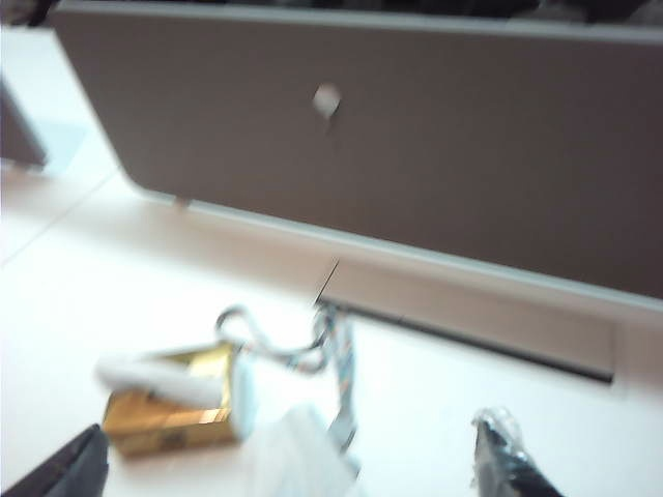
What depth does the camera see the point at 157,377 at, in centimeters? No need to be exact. about 47 cm
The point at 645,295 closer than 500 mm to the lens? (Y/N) N
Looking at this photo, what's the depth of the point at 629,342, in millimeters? about 579 mm
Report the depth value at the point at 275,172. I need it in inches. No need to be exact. about 27 in
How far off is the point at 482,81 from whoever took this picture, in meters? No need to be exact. about 0.48 m
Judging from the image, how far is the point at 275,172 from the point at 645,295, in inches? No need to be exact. about 20 in
